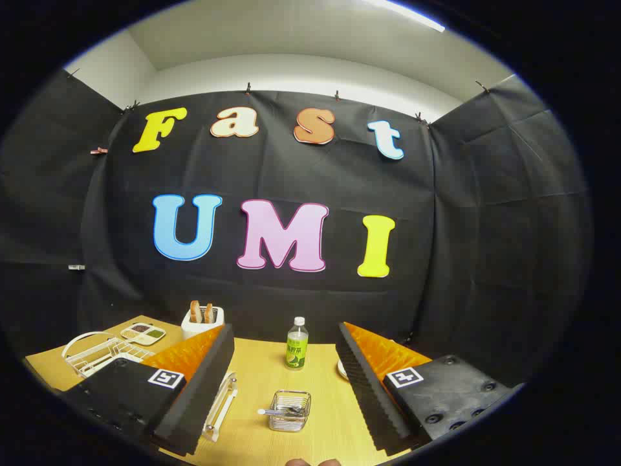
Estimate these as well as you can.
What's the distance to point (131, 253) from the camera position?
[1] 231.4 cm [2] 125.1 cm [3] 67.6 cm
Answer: 3
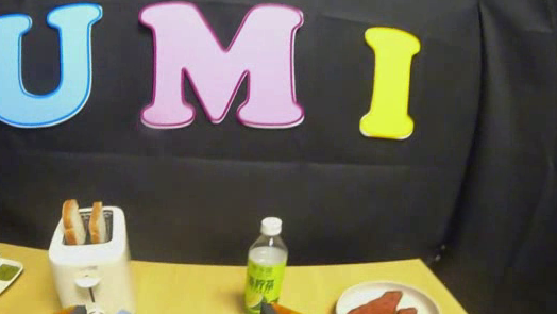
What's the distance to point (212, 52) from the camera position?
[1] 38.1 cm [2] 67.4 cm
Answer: 2
